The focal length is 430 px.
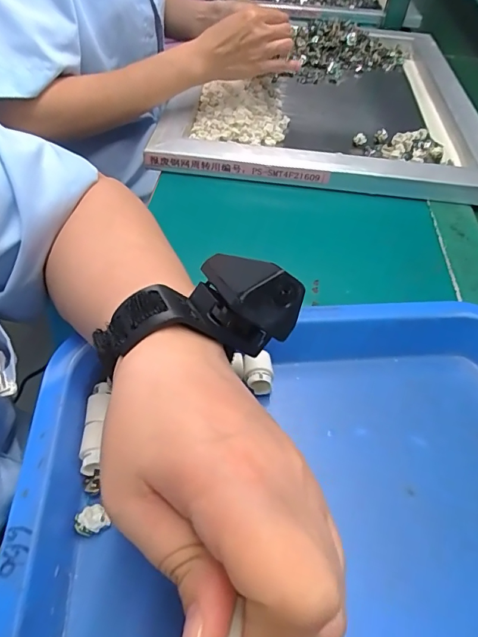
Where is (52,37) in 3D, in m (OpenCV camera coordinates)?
(-0.197, -0.298, 0.431)

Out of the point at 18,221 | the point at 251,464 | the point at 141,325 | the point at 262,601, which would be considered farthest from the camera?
the point at 18,221

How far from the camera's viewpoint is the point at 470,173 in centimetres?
47.4

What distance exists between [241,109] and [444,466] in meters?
0.47

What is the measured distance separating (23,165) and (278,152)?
0.989 feet

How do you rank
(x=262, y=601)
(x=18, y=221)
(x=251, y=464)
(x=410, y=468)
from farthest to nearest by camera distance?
(x=410, y=468) → (x=18, y=221) → (x=251, y=464) → (x=262, y=601)

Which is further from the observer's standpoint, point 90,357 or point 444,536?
point 90,357

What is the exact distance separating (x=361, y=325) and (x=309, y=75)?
0.55m

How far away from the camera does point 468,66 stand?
84.2cm

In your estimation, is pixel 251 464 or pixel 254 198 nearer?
pixel 251 464

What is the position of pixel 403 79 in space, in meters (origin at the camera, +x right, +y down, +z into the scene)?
(0.286, -0.416, 0.720)

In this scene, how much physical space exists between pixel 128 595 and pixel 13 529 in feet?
0.23

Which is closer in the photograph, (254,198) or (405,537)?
(405,537)

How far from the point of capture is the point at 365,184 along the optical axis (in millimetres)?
478

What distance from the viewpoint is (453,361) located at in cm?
34.8

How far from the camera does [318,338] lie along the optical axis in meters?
0.33

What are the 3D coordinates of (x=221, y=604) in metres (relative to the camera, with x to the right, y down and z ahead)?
(-0.005, 0.078, 0.127)

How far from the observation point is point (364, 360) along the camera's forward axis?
0.34m

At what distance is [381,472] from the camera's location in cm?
28.5

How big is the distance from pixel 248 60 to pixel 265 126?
0.08 m

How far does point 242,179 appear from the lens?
19.16 inches

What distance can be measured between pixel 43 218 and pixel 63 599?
21.1cm

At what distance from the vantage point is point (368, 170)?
1.548 ft
